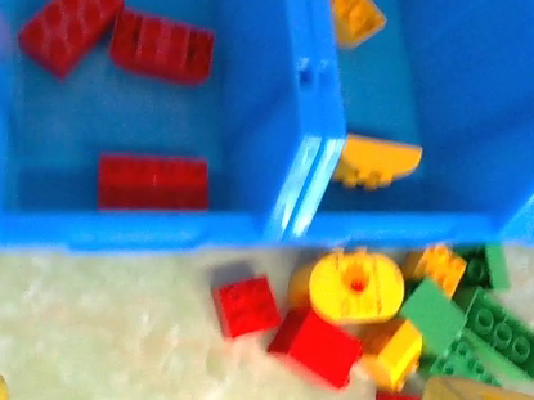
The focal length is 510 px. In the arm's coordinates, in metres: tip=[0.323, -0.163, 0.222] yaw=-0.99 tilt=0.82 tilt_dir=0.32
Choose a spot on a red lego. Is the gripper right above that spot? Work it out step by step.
Red lego: at (77, 16)
Where the gripper would land: (117, 359)
Gap right in the image ≈ -0.039 m
Gap up in the image ≈ 0.199 m
Image right, in the arm's axes = (cos(yaw), sin(yaw)) = (cos(-0.99), sin(-0.99)) = (0.549, -0.836)
Image up, in the arm's axes = (-sin(yaw), cos(yaw)) = (0.836, 0.549)
Move = gap right × image right + gap up × image up = -0.039 × (0.549, -0.836) + 0.199 × (0.836, 0.549) = (0.145, 0.142) m
New position = tip + move = (0.323, -0.163) + (0.145, 0.142) = (0.468, -0.021) m
Distance to move = √(0.145² + 0.142²) = 0.203 m
Lined up (within 0.02 m)? 0.203 ≥ 0.02, so no
